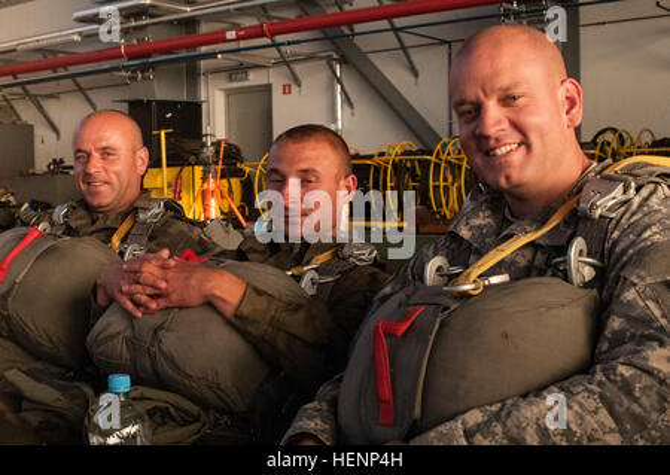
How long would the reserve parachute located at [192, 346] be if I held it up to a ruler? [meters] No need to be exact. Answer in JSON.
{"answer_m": 0.3}

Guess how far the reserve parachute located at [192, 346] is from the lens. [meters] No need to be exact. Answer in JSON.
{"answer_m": 1.6}

